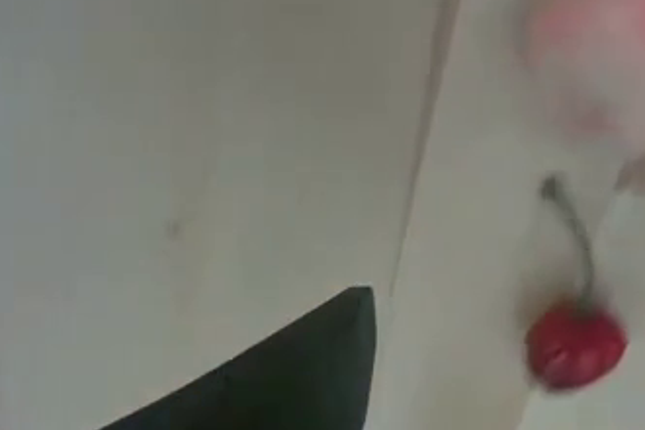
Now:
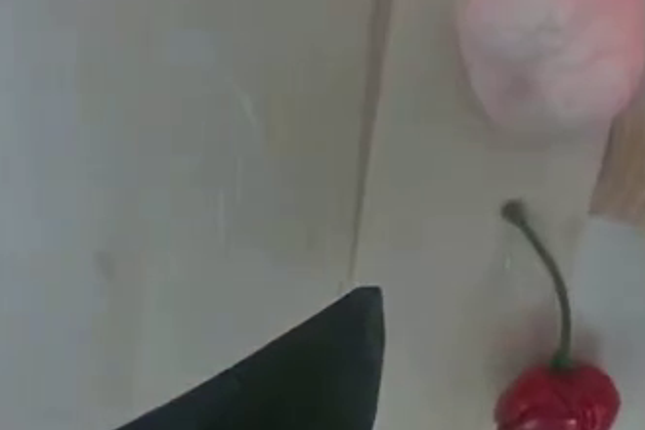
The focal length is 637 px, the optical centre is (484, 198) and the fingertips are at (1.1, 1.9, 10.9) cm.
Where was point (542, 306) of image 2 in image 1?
[569, 259]
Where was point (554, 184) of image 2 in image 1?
[588, 169]
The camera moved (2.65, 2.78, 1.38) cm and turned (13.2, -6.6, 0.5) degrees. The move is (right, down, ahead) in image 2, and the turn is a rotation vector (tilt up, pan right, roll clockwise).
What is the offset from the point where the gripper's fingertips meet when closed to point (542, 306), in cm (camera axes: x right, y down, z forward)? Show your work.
Match in image 1: (569, 259)
Lens distortion: small
With the camera's turn undone = (569, 259) rotated by (-13.2, 6.6, -0.5) degrees = (653, 416)
Shift in x = 653 - 542 = 111 px
Pixels from centre = 653 - 484 = 169 px
Depth = (focal length × move right - pixels from centre × move ahead) / shift = (637 × 2.65 - 169 × 1.38) / 111 = (1688.05 - 233.22) / 111 = 1454.83 / 111 = 13.1 cm
Right of the camera = (x - centre x) × depth / focal length = (542 - 484) × 13.1 / 637 = 1.2 cm
Down from the camera = (y - centre y) × depth / focal length = (306 - 198) × 13.1 / 637 = 2.2 cm
Offset = (right, down, depth) - fingertips = (1.2, 2.2, 13.1) - (1.1, 1.9, 10.9) = (0.1, 0.3, 2.2) cm
Between the fingers? no
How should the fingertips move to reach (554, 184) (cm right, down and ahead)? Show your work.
Match in image 1: (588, 169)
Lens distortion: small
With the camera's turn undone = (588, 169) rotated by (-13.2, 6.6, -0.5) degrees = (668, 317)
Shift in y = 317 - 184 = 133 px
Pixels from centre = 317 - 198 = 119 px
Depth = (focal length × move down - pixels from centre × move ahead) / shift = (637 × 2.78 - 119 × 1.38) / 133 = (1770.86 - 164.22) / 133 = 1606.64 / 133 = 12.1 cm
Right of the camera = (x - centre x) × depth / focal length = (554 - 484) × 12.1 / 637 = 1.3 cm
Down from the camera = (y - centre y) × depth / focal length = (184 - 198) × 12.1 / 637 = -0.3 cm
Offset = (right, down, depth) - fingertips = (1.3, -0.3, 12.1) - (1.1, 1.9, 10.9) = (0.2, -2.2, 1.2) cm
Between the fingers? no
